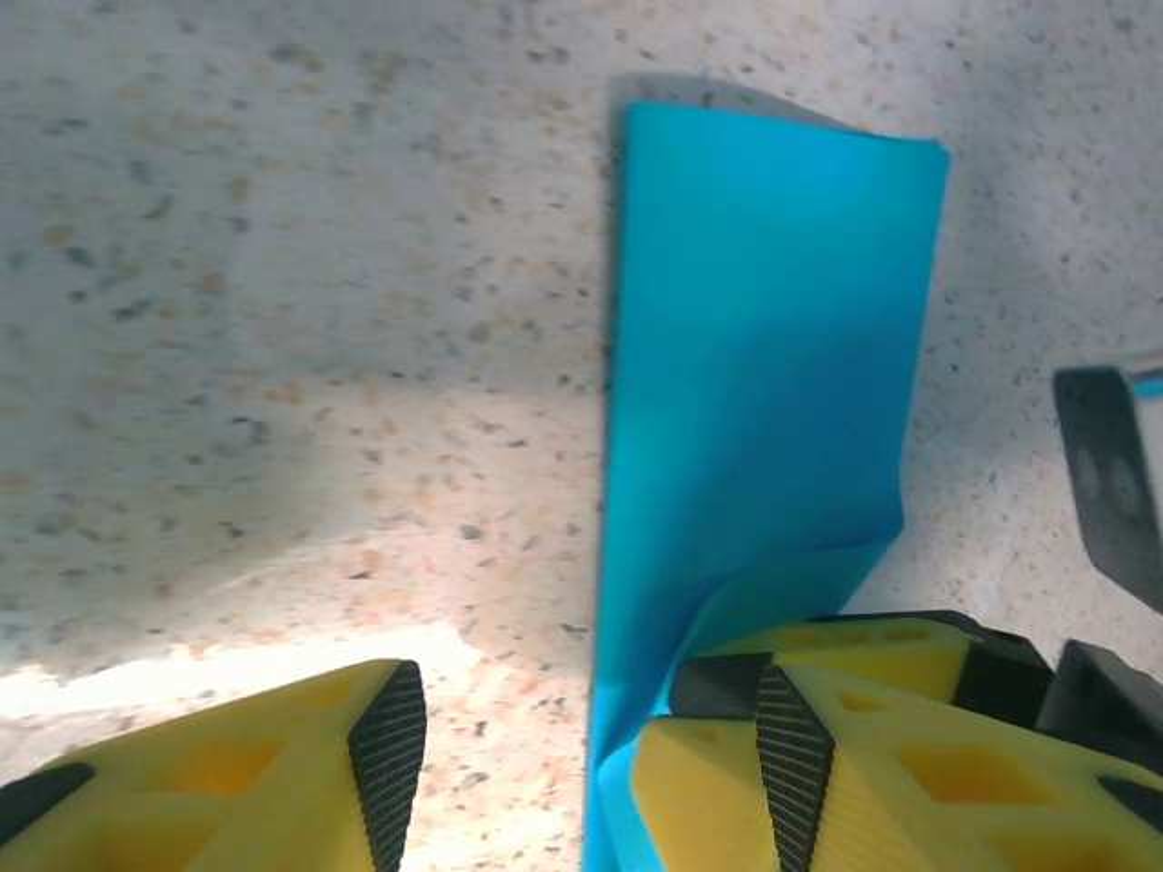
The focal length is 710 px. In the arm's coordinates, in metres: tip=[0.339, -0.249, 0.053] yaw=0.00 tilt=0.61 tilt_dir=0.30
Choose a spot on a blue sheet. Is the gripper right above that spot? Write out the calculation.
Blue sheet: at (782, 237)
Where the gripper would land: (462, 569)
Offset right in the picture: about 0.072 m
Offset up in the picture: about 0.056 m
Picture right, in the arm's axes = (cos(yaw), sin(yaw)) = (cos(0.00), sin(0.00)) = (1.000, 0.000)
Picture up, in the arm's axes = (-sin(yaw), cos(yaw)) = (0.000, 1.000)
Move = offset right * picture right + offset up * picture up = 0.072 * (1.000, 0.000) + 0.056 * (0.000, 1.000) = (0.072, 0.056) m
Target = tip + move = (0.339, -0.249) + (0.072, 0.056) = (0.411, -0.193) m
Length of the move = sqrt(0.072^2 + 0.056^2) = 0.091 m
Lined up (within 0.02 m)? 0.091 >= 0.02, so no
